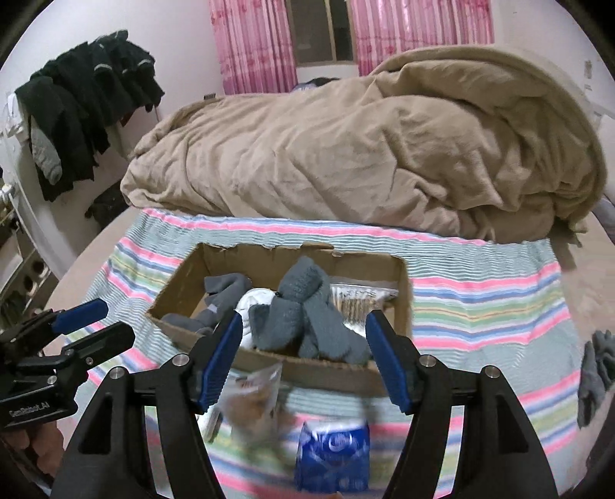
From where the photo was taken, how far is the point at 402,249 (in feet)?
1.000

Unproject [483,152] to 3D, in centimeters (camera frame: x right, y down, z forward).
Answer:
(25.8, -14.3, 24.6)

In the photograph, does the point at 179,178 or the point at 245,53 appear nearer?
the point at 179,178

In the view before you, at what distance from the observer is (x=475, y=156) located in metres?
0.250

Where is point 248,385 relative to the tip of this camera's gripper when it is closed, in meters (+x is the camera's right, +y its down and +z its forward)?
(-0.042, 0.062, 0.022)

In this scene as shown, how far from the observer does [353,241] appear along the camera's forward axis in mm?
324

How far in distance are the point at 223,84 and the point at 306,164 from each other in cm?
284.4

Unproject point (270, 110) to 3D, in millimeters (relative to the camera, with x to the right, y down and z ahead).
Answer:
(-90, -376, 547)

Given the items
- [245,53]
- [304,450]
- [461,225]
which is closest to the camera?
[304,450]

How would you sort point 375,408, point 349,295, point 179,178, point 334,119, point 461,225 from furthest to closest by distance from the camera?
point 179,178, point 334,119, point 461,225, point 349,295, point 375,408

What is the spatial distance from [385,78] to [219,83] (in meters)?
2.754

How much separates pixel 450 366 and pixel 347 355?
0.122 meters

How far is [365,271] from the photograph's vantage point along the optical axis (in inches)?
9.50

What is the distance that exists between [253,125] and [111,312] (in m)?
0.511

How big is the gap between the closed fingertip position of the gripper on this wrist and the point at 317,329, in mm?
60

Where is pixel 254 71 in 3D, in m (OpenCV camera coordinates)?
(-0.552, -2.015, 2.044)

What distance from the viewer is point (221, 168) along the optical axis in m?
0.442

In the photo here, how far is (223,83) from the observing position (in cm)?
221.2

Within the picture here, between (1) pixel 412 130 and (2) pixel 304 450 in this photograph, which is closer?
(2) pixel 304 450

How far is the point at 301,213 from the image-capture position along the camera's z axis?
15.11 inches

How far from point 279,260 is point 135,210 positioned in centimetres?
59.8

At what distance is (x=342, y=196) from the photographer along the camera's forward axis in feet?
1.110

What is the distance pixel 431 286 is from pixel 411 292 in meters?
0.101

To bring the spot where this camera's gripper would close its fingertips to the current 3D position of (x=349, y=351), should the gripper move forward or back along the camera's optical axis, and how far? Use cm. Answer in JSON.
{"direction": "forward", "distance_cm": 4.5}

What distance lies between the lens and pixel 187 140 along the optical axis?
0.488 metres

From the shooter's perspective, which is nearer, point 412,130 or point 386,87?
point 412,130

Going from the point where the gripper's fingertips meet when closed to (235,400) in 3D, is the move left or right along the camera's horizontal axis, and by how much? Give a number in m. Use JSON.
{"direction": "left", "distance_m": 0.052}
